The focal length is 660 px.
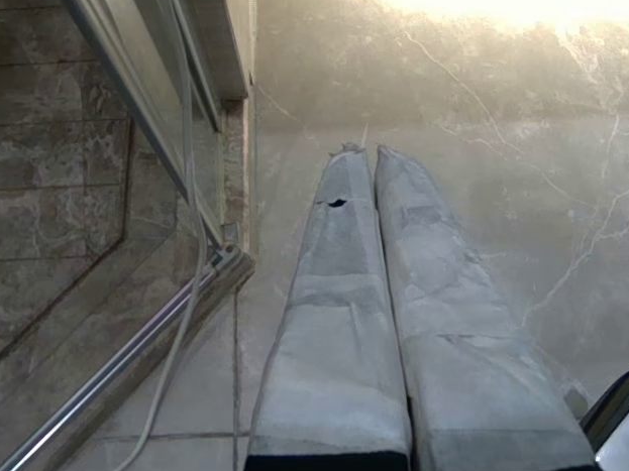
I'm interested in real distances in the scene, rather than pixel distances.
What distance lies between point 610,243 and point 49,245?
2.119 ft

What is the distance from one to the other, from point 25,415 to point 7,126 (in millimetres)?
359

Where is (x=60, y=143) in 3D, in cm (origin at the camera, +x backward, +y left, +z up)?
(-82.0, 31.9, 11.4)

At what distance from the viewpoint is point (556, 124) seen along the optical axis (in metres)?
0.810

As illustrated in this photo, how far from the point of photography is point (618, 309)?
2.404 ft

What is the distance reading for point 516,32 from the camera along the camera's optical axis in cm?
85.6

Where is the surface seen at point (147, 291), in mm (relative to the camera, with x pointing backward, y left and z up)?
(-749, 189, -64)

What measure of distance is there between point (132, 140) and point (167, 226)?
0.424 ft

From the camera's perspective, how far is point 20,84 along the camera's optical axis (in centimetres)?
85.0

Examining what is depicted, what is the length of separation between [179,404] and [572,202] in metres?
0.503

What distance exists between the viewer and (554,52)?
842 millimetres

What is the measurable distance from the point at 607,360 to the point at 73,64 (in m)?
0.738

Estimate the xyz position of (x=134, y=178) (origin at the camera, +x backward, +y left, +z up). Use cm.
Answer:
(-81.0, 22.2, 7.0)

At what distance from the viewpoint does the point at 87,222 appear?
30.86 inches

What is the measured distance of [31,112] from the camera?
32.92 inches

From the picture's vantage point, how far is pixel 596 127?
2.637ft

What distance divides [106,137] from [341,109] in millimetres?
298

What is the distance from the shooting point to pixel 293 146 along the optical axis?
82.5cm
